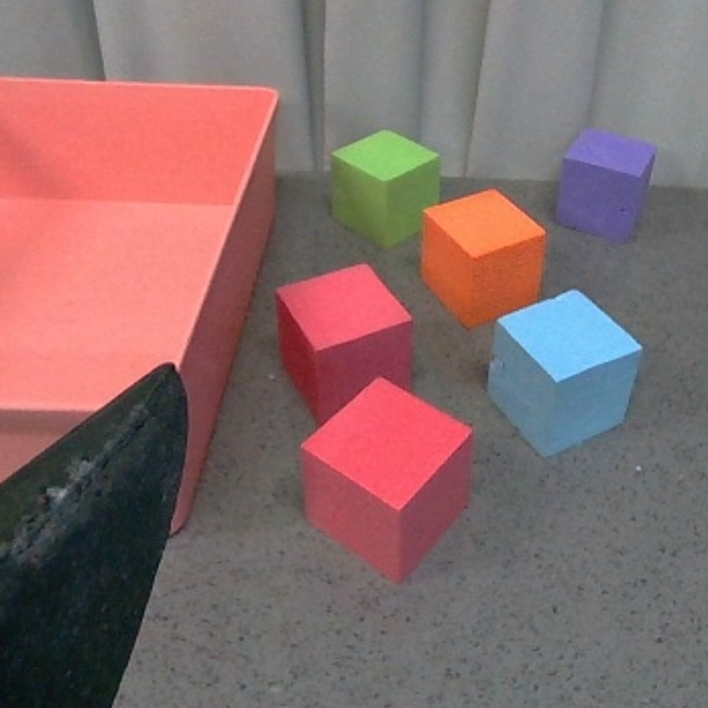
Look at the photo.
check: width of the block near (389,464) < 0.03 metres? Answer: No
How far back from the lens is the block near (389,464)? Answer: 0.372 metres, roughly.
